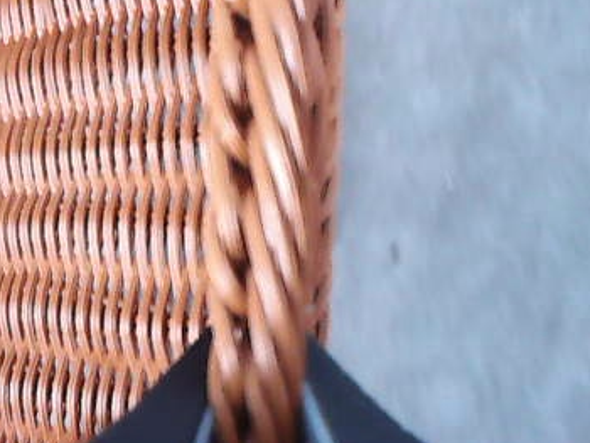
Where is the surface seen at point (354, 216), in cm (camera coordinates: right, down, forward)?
(2.2, -0.2, 28.4)

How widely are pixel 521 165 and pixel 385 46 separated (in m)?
0.070

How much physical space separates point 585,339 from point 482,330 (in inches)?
1.24

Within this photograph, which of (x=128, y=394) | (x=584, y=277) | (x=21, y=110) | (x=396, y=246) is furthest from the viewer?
(x=396, y=246)

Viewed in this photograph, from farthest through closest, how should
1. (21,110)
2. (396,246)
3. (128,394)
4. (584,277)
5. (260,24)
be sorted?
(396,246)
(584,277)
(21,110)
(128,394)
(260,24)

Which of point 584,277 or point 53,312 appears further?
point 584,277

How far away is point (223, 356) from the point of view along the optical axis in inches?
3.84

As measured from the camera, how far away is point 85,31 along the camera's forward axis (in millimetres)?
215

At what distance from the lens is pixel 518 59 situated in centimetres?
27.0

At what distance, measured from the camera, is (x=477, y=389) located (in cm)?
25.7

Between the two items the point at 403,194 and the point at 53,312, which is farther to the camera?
the point at 403,194

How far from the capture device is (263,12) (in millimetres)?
98

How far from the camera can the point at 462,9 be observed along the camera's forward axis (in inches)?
11.09

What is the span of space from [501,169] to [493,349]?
2.42 inches

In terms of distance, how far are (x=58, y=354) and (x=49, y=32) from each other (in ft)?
0.310

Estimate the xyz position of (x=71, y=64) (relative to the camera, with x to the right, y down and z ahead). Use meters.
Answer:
(-0.064, -0.045, 0.215)

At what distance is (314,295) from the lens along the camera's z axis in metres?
0.114

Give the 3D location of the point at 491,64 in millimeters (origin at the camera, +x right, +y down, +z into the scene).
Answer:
(70, -56, 274)

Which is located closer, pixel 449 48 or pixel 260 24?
pixel 260 24

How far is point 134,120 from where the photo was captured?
19.9cm

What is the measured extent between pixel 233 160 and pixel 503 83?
19.5 cm

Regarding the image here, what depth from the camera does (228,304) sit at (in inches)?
3.86
